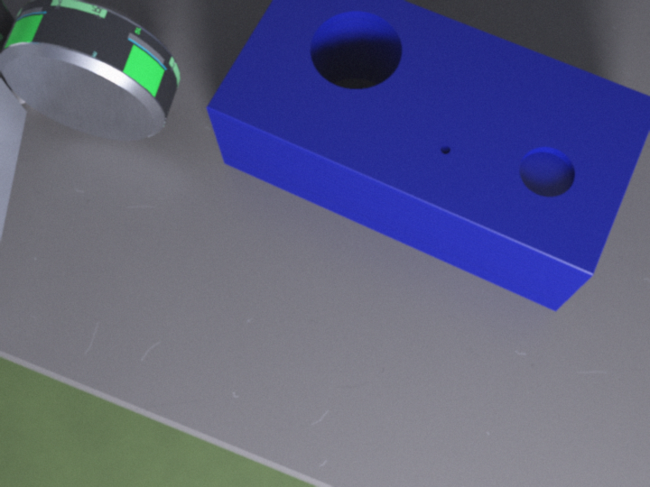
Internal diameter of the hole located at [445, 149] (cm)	0.5
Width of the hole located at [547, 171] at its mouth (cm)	2.5
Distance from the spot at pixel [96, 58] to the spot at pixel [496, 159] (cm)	19.0
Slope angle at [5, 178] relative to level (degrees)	90
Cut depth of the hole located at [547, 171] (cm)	0.5
